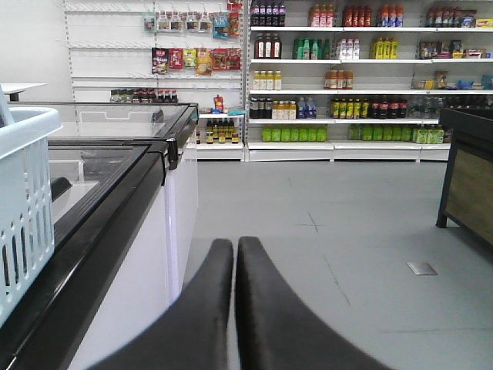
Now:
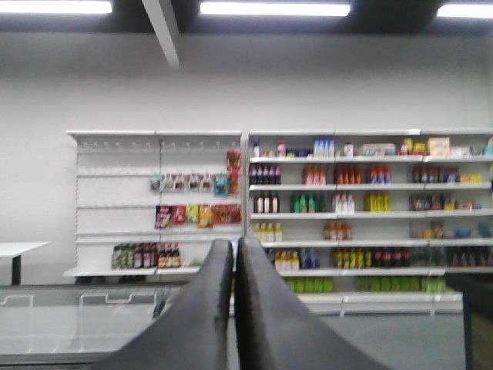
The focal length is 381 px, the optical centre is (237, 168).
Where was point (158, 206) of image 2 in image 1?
[154, 49]
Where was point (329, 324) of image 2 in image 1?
[319, 168]
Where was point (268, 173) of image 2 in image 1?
[271, 12]
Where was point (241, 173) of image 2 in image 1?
[242, 12]
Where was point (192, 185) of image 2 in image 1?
[189, 25]
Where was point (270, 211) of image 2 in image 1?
[271, 56]
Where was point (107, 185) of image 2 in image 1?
[97, 23]
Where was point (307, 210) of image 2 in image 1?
[310, 56]
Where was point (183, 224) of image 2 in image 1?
[181, 69]
